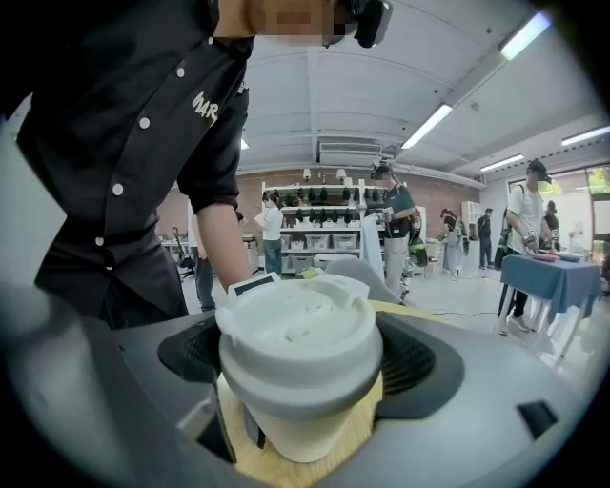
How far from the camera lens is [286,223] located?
3143 millimetres

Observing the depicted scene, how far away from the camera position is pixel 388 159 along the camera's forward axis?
279.7cm

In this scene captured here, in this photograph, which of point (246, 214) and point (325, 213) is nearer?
point (325, 213)

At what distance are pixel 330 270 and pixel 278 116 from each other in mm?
2648

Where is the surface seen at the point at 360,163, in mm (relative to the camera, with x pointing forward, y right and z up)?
(3101, 1391, 1895)

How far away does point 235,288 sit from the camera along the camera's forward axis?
0.188 meters

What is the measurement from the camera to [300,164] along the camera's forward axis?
339.9cm

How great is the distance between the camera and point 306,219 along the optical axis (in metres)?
2.886

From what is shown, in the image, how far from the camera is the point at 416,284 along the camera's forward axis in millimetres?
2287

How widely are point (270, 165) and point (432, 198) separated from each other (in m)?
4.519

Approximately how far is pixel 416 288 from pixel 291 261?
2456mm

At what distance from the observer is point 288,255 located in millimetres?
3041

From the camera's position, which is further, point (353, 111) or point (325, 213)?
point (325, 213)

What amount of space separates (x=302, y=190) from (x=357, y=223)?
4.317 ft

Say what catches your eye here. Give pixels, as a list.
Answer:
- lid (300,337)

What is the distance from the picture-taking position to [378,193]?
2.675 m

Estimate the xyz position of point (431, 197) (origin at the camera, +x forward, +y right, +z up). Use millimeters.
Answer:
(3119, 3524, 1220)
